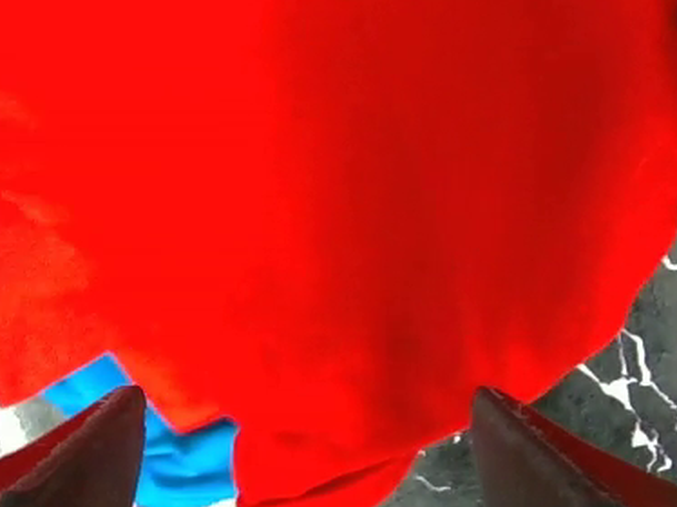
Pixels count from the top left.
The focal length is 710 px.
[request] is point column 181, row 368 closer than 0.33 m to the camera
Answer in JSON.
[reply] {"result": true}
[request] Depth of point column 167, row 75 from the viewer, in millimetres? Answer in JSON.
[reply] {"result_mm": 177}
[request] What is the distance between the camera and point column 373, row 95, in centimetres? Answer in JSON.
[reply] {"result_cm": 17.6}
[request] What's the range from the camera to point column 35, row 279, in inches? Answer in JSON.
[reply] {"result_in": 8.0}
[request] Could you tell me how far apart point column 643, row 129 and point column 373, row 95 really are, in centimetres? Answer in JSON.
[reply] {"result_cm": 6.8}
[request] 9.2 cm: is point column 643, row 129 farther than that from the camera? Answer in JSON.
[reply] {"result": true}
